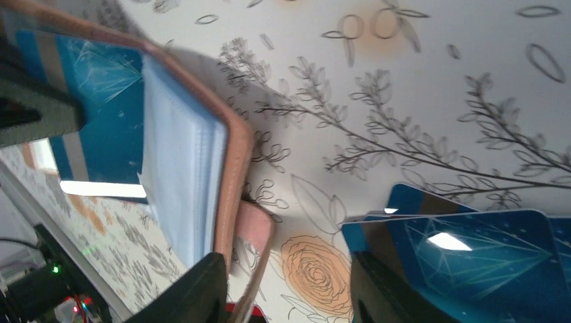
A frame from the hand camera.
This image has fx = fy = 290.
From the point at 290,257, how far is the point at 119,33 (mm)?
127mm
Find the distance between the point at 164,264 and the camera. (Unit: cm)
21cm
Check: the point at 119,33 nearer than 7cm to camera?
nope
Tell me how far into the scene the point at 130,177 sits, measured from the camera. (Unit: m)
0.15m
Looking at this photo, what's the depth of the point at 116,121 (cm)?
14cm
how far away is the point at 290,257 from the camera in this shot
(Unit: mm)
123mm
